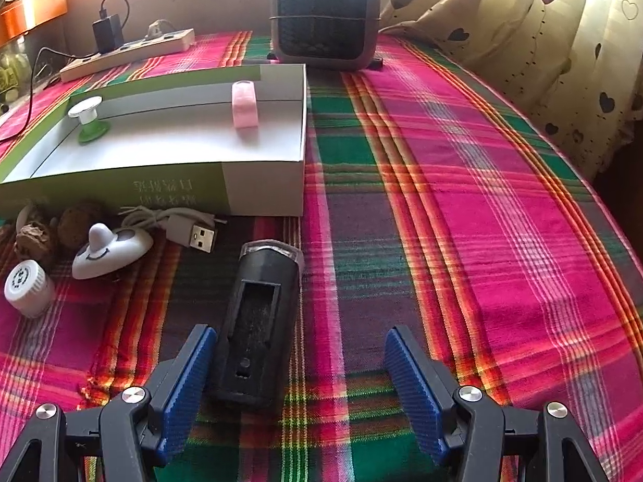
### Do you think the small heater or the black bike light located at [249, 368] is closer to the camera?
It's the black bike light.

### Estimate the black bike light located at [249, 368]'s real width, not how big it looks in the image.
That'd be about 0.025 metres.

### Depth to the white cap located at [29, 291], please.
Looks like 0.116 metres.

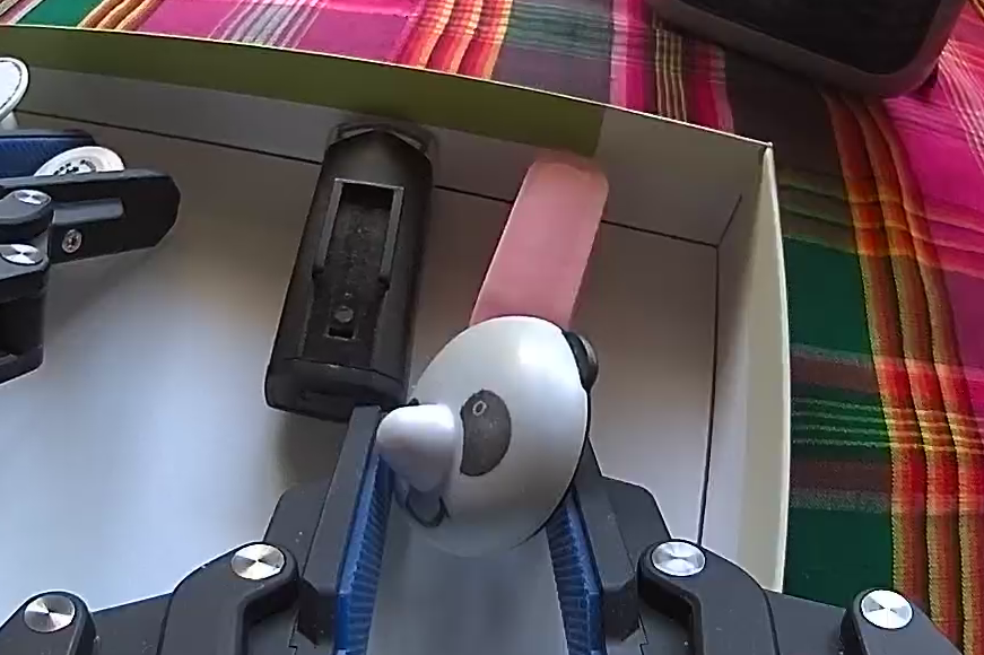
### Estimate the white panda-faced round toy's real width, not how big it looks in the image.
That'd be about 0.037 metres.

### Depth to the white panda-faced round toy, please.
Looks like 0.098 metres.

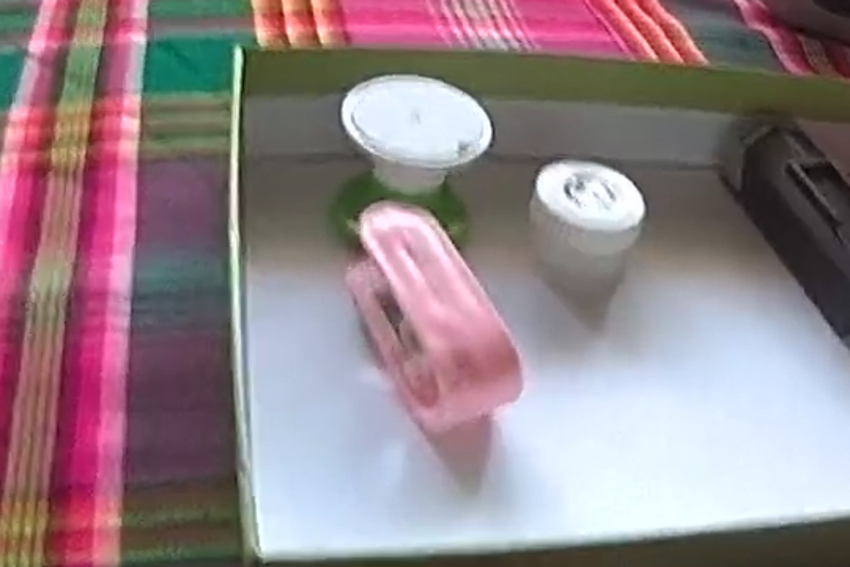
### Depth to the pink clip located at [438, 331], please.
Looks like 0.184 metres.

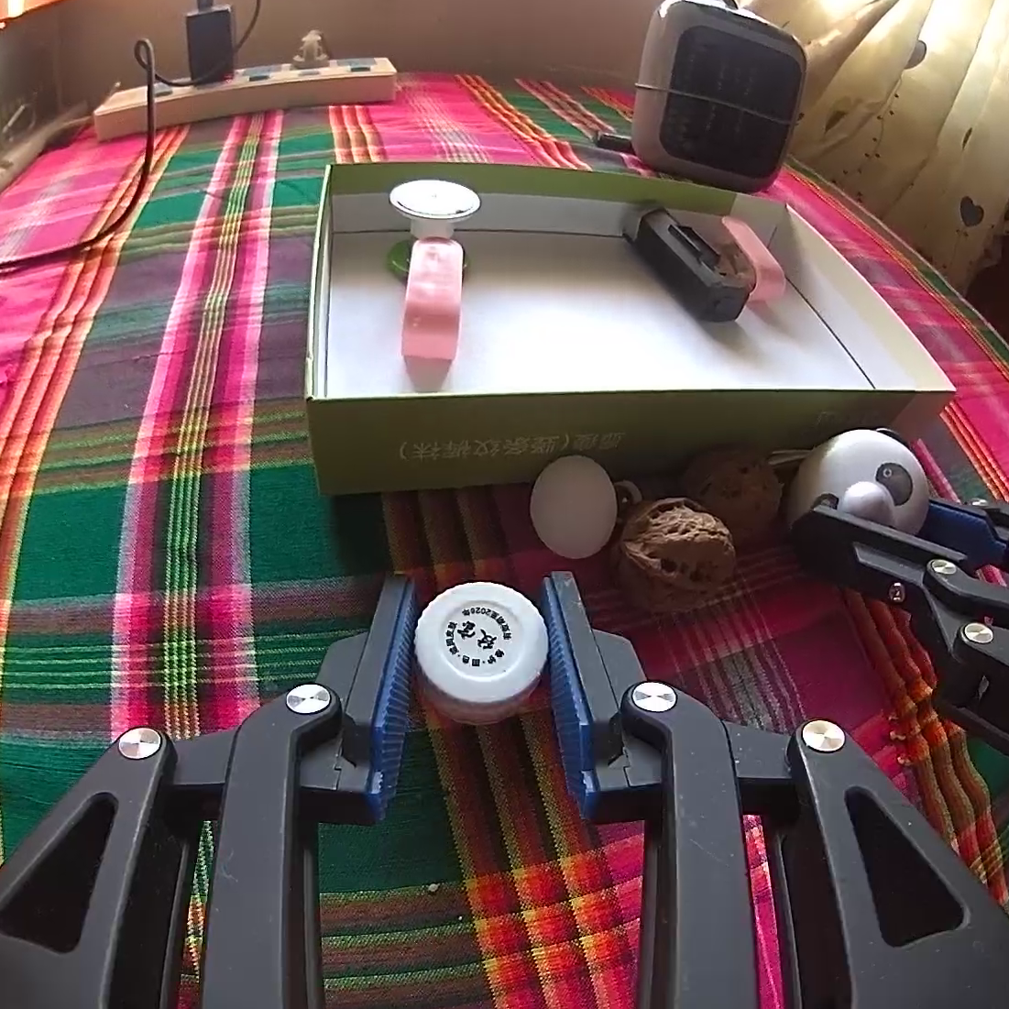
### Depth to the shallow green box located at [580, 355], please.
Looks like 0.198 metres.

